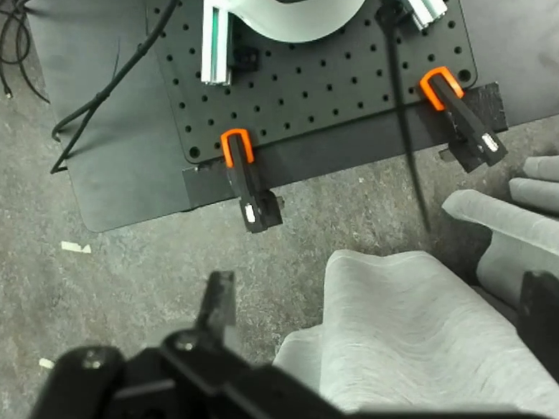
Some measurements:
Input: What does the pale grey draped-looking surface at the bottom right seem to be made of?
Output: Soft fabric
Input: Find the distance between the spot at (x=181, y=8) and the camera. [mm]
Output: The spot at (x=181, y=8) sits about 556 mm away.
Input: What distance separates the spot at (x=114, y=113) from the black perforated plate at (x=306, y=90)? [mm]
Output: I get 217 mm.
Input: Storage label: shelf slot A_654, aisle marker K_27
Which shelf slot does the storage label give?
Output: The label gives shelf slot A_654.
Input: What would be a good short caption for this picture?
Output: Overhead view of a workstation's edge
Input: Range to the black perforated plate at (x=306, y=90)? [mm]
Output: Estimated at 546 mm.
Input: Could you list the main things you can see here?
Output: Clamps, perforated board, table, cables, grey fabric, floor
